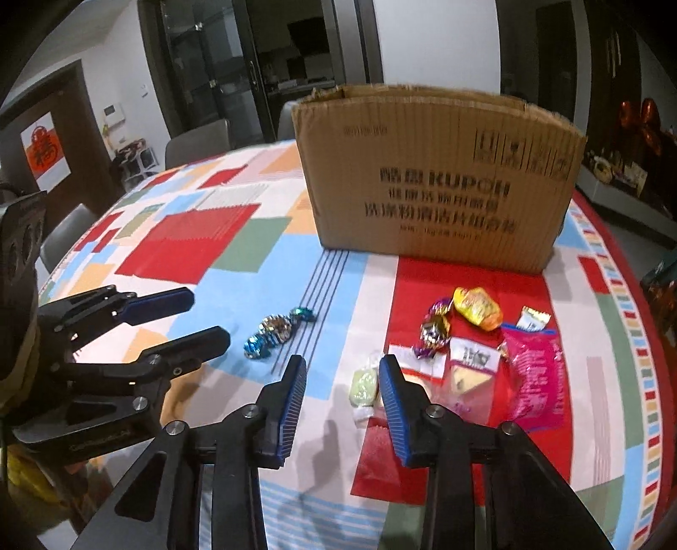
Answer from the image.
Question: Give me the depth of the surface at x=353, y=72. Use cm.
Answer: ~106.4 cm

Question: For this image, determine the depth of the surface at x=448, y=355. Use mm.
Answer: ~173 mm

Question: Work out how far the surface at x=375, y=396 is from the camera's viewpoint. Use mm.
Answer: ~156 mm

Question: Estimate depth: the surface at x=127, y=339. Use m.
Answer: ~0.225 m

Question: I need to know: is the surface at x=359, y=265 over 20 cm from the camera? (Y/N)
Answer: Y

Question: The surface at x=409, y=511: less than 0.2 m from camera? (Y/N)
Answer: Y

